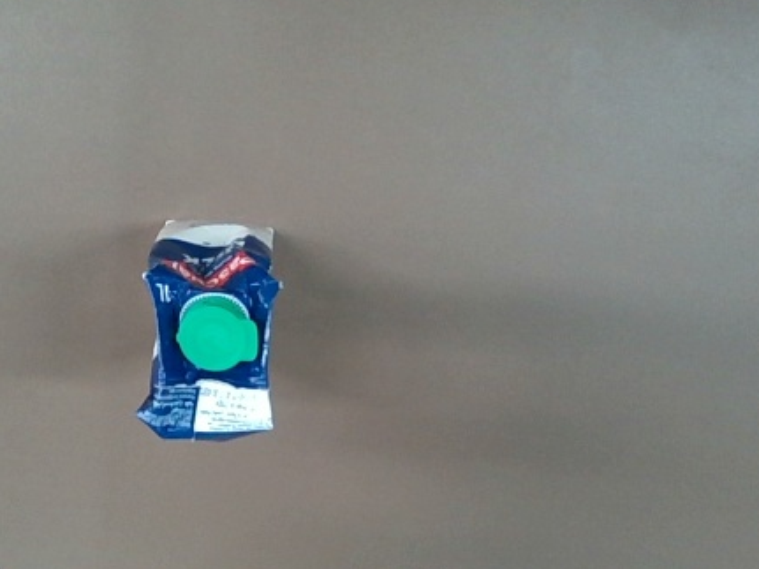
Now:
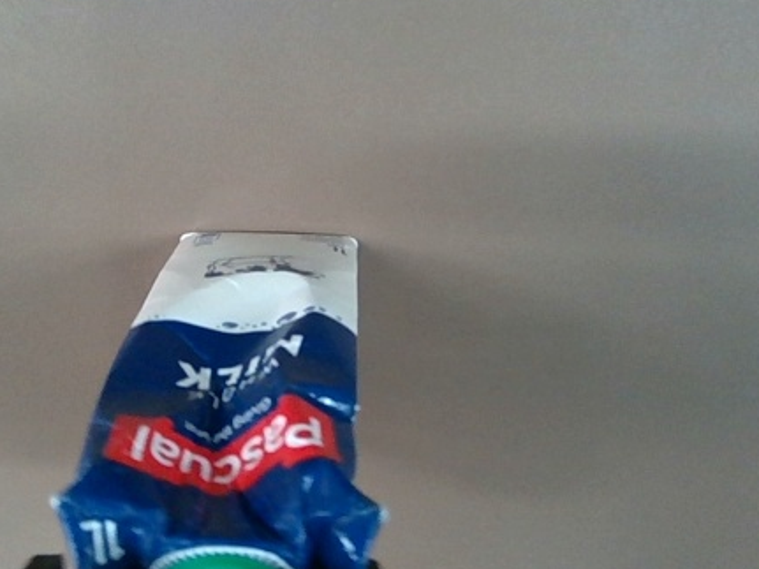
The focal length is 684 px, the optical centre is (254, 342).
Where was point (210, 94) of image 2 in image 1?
[191, 137]
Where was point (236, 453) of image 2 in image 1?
[216, 277]
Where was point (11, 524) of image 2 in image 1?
[26, 425]
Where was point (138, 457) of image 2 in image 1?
[175, 268]
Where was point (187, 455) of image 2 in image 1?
[194, 276]
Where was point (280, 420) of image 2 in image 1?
[237, 258]
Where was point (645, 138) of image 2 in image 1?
[435, 180]
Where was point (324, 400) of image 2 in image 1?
[256, 254]
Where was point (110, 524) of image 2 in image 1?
[166, 285]
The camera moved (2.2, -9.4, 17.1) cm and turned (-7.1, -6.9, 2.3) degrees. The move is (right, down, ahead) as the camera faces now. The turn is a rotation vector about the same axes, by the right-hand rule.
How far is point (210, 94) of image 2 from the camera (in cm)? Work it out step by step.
Same point in image 1: (191, 137)
Lens distortion: small
Without the rotation = (191, 137) rotated by (7.1, 6.9, -2.3) degrees = (262, 43)
Disparity in x = 262 − 210 = 52 px
Pixels from centre = 262 − 254 = 8 px
Depth = (focal length × move right − pixels from centre × move ahead) ÷ disparity = (684 × 2.2 − 8 × 17.1) ÷ 52 = (1504.8 − 136.8) ÷ 52 = 1368 ÷ 52 = 26.3 cm
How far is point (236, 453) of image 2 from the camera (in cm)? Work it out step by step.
Same point in image 1: (216, 277)
Lens distortion: small
Without the rotation = (216, 277) rotated by (7.1, 6.9, -2.3) degrees = (294, 190)
Disparity in y = 190 − 453 = -263 px
Pixels from centre = 190 − 342 = -152 px
Depth = (focal length × move down − pixels from centre × move ahead) ÷ disparity = (684 × (-9.4) − (-152) × 17.1) ÷ (-263) = (-6429.6 − (-2599.2)) ÷ (-263) = -3830.4 ÷ (-263) = 14.6 cm
